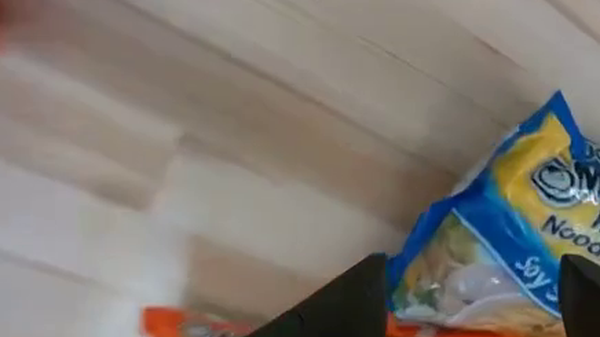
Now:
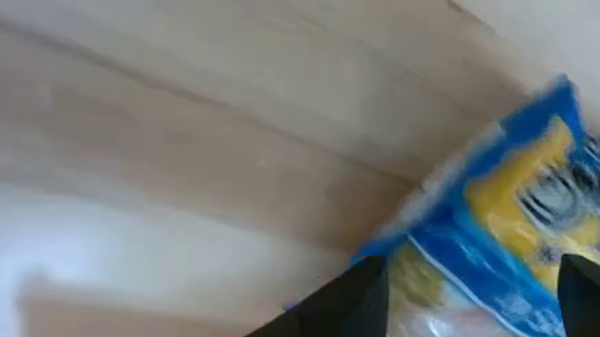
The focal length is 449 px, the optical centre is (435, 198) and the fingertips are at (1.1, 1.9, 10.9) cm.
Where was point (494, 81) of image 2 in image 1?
[520, 101]
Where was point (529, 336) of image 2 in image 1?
[546, 305]
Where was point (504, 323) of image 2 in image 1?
[525, 291]
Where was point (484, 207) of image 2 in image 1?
[504, 183]
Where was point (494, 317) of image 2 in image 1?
[518, 283]
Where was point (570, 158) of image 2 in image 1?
[573, 156]
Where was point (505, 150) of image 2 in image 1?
[517, 141]
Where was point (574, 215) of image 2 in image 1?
[575, 196]
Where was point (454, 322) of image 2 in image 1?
[486, 282]
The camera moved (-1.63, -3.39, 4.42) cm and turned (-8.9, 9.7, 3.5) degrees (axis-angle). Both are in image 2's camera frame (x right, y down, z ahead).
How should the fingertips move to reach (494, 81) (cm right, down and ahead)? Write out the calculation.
Same point in image 1: (520, 101)
Lens distortion: small
With the camera's turn undone = (520, 101) rotated by (8.9, -9.7, -3.5) degrees = (437, 24)
Disparity in x = 437 - 494 = -57 px
Pixels from centre = 437 - 435 = 2 px
Depth = (focal length × move right - pixels from centre × move ahead) / disparity = (449 × (-1.63) - 2 × 4.42) / (-57) = (-731.87 - 8.84) / (-57) = -740.71 / (-57) = 13.0 cm
Right of the camera = (x - centre x) × depth / focal length = (494 - 435) × 13.0 / 449 = 1.7 cm
Down from the camera = (y - centre y) × depth / focal length = (81 - 198) × 13.0 / 449 = -3.4 cm
Offset = (right, down, depth) - fingertips = (1.7, -3.4, 13.0) - (1.1, 1.9, 10.9) = (0.6, -5.3, 2.1) cm
Is that point where the fingertips would close? no
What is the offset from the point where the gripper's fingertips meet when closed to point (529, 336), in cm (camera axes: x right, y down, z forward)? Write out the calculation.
Same point in image 1: (546, 305)
Lens distortion: small
With the camera's turn undone = (546, 305) rotated by (8.9, -9.7, -3.5) degrees = (470, 227)
Disparity in y = 227 - 336 = -109 px
Pixels from centre = 227 - 198 = 29 px
Depth = (focal length × move down - pixels from centre × move ahead) / disparity = (449 × (-3.39) - 29 × 4.42) / (-109) = (-1522.11 - 128.18) / (-109) = -1650.29 / (-109) = 15.1 cm
Right of the camera = (x - centre x) × depth / focal length = (529 - 435) × 15.1 / 449 = 3.2 cm
Down from the camera = (y - centre y) × depth / focal length = (336 - 198) × 15.1 / 449 = 4.6 cm
Offset = (right, down, depth) - fingertips = (3.2, 4.6, 15.1) - (1.1, 1.9, 10.9) = (2.1, 2.7, 4.2) cm
Is that point where the fingertips would close? no
